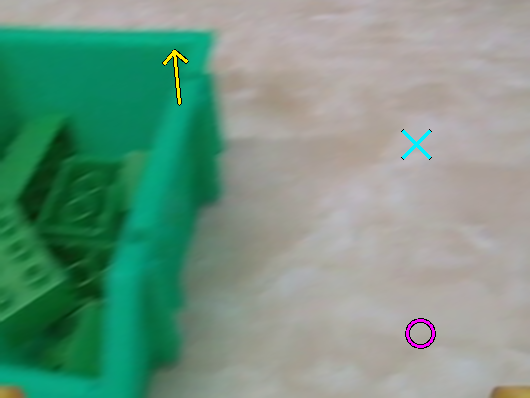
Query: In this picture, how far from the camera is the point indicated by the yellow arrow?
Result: Maybe 0.307 m.
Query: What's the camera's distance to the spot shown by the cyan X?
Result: Close to 0.362 m.
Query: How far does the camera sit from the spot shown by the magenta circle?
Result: About 0.284 m.
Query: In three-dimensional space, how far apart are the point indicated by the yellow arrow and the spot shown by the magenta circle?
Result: Best guess: 0.163 m.
